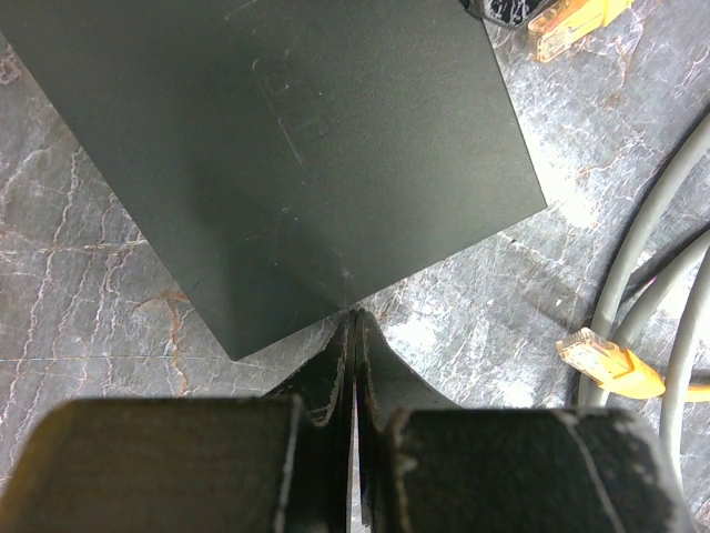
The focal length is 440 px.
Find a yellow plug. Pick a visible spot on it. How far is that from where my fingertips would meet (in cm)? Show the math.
Where the fingertips would meet: at (356, 322), depth ≈ 14.9 cm
Yellow plug: at (617, 371), depth ≈ 13.9 cm
Ahead = object depth − fingertip depth = 13.9 − 14.9 = -1.0 cm
Right of the fingertips ≈ 8.4 cm
Down from the fingertips ≈ 1.5 cm
Straight-line distance = √(ahead² + right² + down²) = √((-1.0)² + 8.4² + 1.5²) = 8.6 cm
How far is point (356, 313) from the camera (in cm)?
14.7
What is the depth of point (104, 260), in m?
0.138
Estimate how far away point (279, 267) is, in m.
0.116
